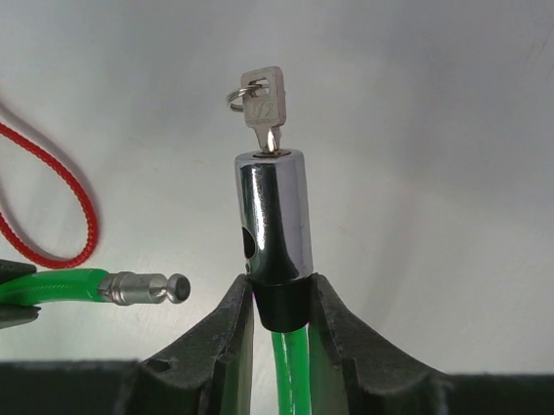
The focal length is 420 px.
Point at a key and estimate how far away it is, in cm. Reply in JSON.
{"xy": [265, 112], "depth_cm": 12.1}
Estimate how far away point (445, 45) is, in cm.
19.9
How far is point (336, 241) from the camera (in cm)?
22.6
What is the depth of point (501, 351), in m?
0.22
